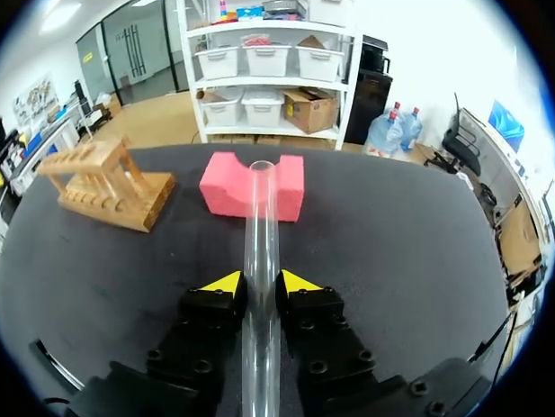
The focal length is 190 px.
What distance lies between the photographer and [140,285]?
0.120m

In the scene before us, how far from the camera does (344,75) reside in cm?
115.3

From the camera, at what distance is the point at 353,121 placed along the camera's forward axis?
1.389 metres

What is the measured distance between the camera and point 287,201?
0.478 feet

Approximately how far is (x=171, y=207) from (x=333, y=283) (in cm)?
16.5

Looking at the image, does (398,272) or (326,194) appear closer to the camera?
(398,272)

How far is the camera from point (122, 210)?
14.7 cm

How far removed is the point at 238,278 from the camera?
0.099 metres

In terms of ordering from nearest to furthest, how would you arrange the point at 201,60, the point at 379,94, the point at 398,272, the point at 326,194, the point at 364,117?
the point at 398,272
the point at 326,194
the point at 201,60
the point at 379,94
the point at 364,117

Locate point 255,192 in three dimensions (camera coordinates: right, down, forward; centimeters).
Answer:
(-1.6, -1.2, 13.7)

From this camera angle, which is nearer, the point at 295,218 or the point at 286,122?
the point at 295,218

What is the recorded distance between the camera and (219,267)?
0.138 meters

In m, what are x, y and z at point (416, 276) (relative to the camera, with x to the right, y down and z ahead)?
(0.130, 0.064, 0.133)

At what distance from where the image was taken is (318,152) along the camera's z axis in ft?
0.761

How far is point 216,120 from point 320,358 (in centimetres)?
157.6

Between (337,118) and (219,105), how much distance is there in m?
0.938

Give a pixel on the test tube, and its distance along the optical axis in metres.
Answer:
(260, 227), 0.121 metres

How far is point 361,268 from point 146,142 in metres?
2.241

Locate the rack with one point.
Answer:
(103, 185)
